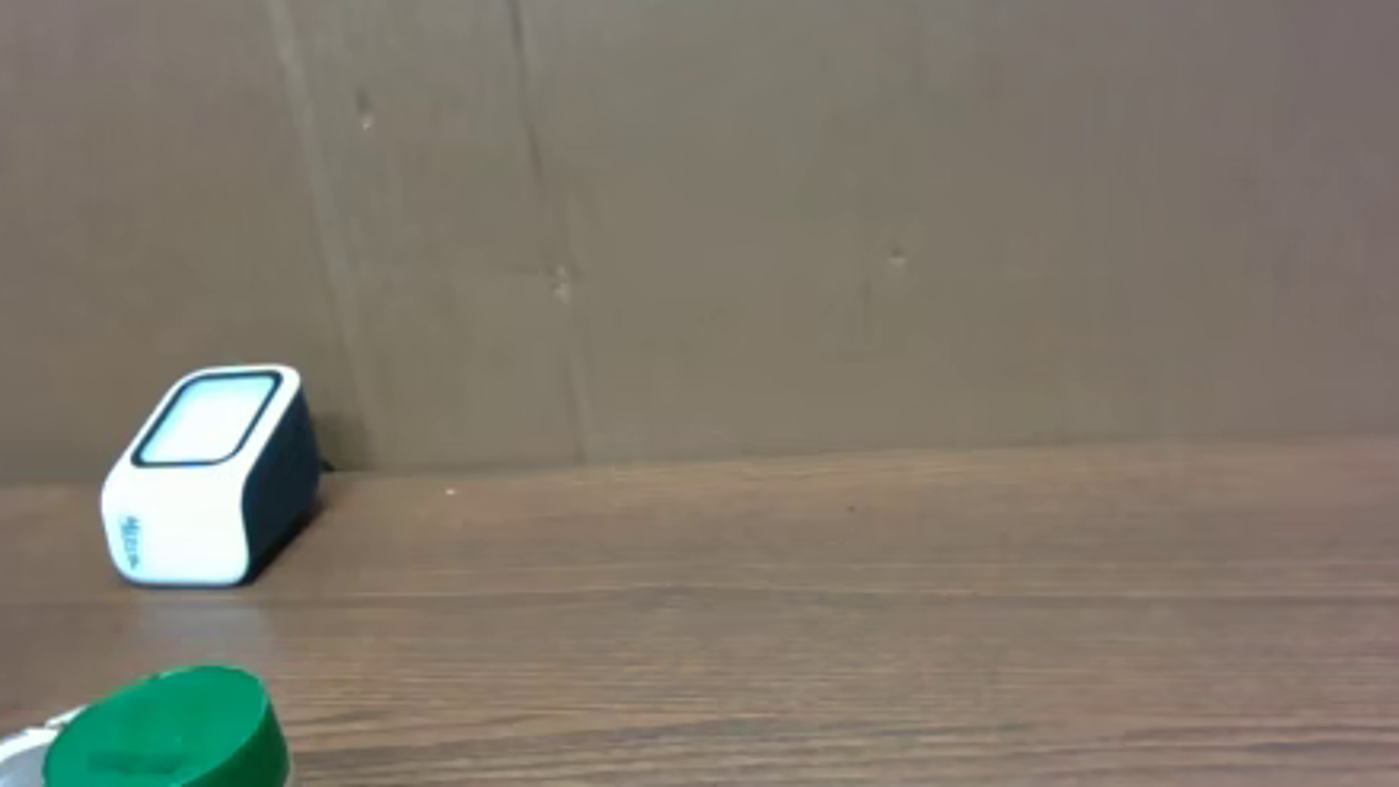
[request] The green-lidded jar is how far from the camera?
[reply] 29.0cm
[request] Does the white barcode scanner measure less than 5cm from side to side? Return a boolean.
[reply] false
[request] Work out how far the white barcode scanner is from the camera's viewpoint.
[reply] 55.6cm
